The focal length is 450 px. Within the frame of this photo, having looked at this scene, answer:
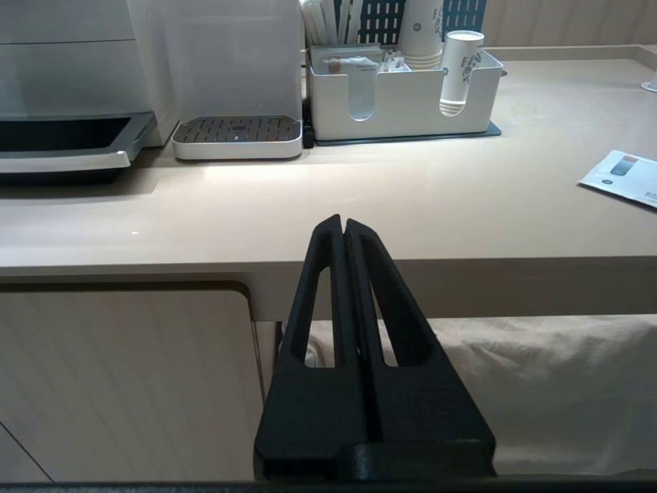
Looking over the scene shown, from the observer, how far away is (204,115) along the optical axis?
694 mm

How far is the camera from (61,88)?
599 mm

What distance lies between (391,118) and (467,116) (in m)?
0.119

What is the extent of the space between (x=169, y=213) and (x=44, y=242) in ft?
0.465

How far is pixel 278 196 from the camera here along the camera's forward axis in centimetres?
57.3

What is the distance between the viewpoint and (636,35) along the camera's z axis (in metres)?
1.029

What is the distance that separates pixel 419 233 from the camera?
514 mm

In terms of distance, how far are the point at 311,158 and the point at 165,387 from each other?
0.382m

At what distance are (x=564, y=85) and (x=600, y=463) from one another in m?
0.713

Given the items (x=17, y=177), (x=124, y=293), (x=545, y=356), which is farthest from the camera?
(x=545, y=356)

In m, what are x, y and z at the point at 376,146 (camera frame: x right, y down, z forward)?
(0.072, -0.153, 0.688)

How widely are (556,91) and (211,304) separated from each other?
77.8 cm

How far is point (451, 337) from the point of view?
80.4cm

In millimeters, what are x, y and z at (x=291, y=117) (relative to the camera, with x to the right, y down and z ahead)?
(-58, -201, 696)

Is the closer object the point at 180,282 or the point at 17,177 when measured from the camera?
the point at 180,282

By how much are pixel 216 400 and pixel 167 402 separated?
0.233 feet

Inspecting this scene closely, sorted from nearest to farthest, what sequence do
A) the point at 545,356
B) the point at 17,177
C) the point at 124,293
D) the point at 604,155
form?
1. the point at 124,293
2. the point at 17,177
3. the point at 604,155
4. the point at 545,356

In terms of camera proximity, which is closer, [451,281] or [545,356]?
[451,281]

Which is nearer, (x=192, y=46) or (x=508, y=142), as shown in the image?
(x=192, y=46)

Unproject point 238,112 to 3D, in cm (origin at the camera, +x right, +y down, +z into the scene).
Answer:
(-14.2, -21.0, 69.7)

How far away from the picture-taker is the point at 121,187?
22.97 inches

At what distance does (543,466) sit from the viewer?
32.58 inches

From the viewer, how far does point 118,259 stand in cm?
46.8
